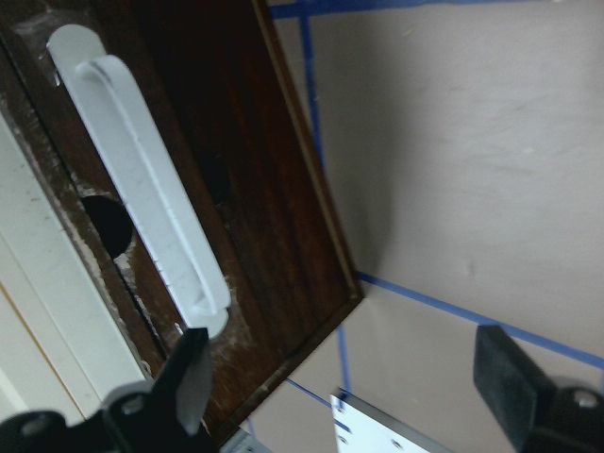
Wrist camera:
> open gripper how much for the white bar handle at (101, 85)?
0.036 m
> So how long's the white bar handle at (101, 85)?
0.201 m
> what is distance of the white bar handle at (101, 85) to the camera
0.229 m
